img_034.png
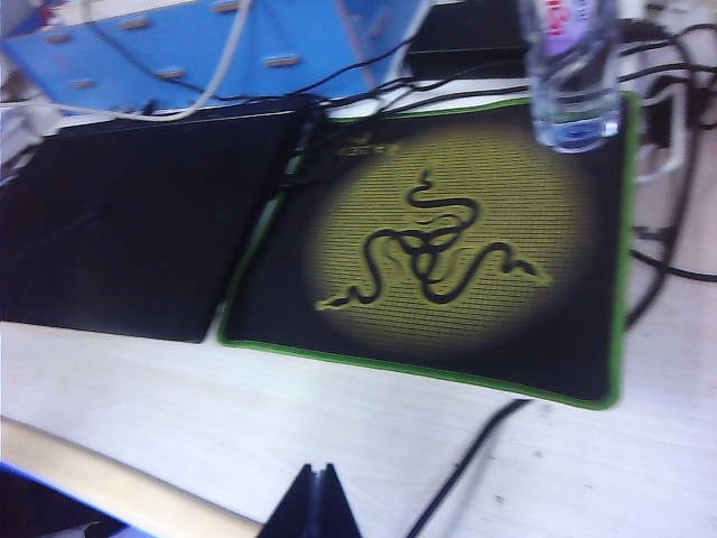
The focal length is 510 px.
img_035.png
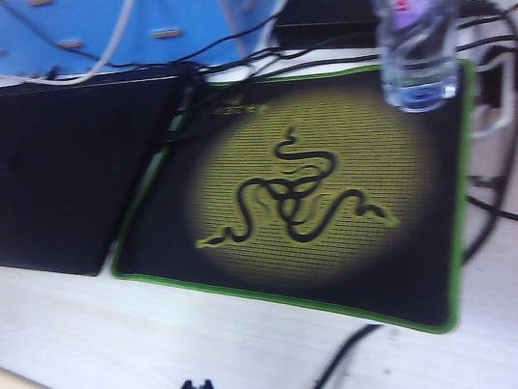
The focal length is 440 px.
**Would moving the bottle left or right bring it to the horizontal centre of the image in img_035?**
Left.

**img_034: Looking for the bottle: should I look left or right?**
Right.

